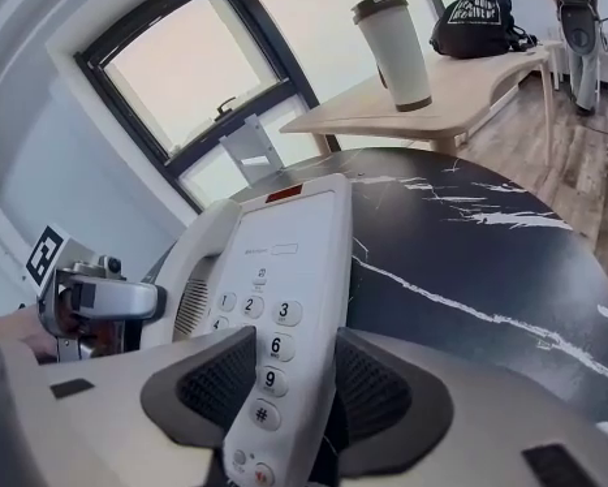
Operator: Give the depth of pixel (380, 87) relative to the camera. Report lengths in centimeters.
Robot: 49.7
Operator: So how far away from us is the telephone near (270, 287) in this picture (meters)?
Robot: 0.114
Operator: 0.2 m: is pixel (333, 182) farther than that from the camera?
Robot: no
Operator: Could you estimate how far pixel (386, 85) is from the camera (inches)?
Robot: 11.5
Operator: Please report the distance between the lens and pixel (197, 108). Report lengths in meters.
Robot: 0.882
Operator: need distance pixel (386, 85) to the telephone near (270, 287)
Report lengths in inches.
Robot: 15.9
